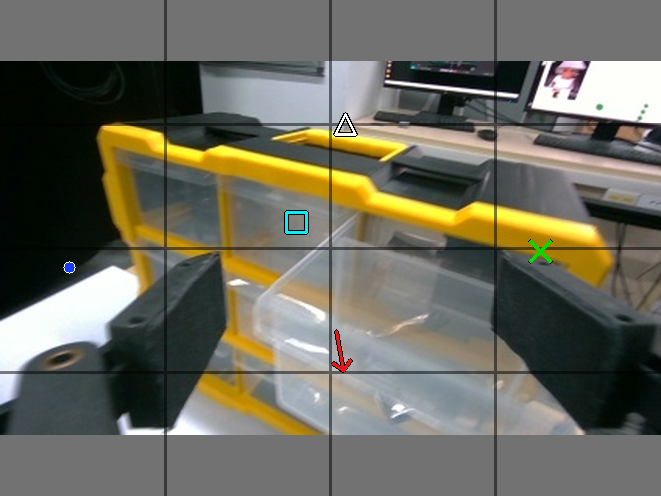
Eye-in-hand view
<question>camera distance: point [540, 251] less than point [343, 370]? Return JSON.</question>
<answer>{"answer": false}</answer>
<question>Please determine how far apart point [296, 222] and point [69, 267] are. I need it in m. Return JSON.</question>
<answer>{"answer_m": 1.608}</answer>
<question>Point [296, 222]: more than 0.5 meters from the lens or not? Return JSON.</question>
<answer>{"answer": false}</answer>
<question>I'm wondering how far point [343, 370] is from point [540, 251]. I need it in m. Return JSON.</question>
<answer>{"answer_m": 0.120}</answer>
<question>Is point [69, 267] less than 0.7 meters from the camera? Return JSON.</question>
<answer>{"answer": false}</answer>
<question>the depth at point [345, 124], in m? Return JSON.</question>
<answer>{"answer_m": 1.258}</answer>
